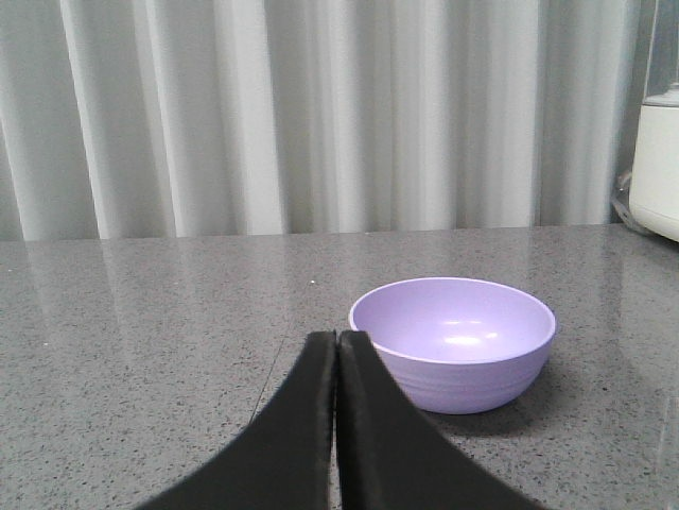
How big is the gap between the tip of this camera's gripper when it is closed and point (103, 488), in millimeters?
245

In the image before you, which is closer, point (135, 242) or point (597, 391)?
point (597, 391)

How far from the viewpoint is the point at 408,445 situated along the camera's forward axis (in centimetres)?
7.3

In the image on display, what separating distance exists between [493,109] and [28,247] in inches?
27.93

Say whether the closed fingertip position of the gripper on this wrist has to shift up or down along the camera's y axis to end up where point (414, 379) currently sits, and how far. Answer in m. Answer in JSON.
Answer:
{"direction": "down", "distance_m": 0.052}

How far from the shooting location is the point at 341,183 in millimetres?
773

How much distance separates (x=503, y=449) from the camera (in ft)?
1.001

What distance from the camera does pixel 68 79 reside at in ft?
2.567

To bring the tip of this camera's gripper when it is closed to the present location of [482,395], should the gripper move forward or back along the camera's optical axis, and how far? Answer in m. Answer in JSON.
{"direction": "forward", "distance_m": 0.182}

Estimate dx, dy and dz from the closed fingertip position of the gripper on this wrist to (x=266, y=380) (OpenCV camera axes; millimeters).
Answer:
(-54, 76, 272)

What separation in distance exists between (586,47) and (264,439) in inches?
30.63

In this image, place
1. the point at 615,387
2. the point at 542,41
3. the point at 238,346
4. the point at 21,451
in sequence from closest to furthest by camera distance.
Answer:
the point at 21,451
the point at 615,387
the point at 238,346
the point at 542,41

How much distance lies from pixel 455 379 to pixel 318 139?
21.07 inches

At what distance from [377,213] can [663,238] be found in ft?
1.222

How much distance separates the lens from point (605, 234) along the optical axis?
69.6cm

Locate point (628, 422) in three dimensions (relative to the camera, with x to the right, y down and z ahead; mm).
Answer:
(176, 112, 324)

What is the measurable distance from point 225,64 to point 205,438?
57.2cm

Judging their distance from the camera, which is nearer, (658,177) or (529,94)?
(658,177)

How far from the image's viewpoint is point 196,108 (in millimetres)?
772

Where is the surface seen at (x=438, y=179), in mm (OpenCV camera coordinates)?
(142, -85, 753)

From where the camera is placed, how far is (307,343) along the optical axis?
4.30 inches

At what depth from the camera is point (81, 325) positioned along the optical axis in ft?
1.668

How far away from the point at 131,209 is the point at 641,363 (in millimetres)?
715

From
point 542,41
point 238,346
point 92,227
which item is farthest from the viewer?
point 92,227

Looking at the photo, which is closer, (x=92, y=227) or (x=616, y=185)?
(x=616, y=185)

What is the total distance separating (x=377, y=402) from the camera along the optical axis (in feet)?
0.282

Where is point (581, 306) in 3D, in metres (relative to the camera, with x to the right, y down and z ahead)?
(0.222, 0.063, 0.485)
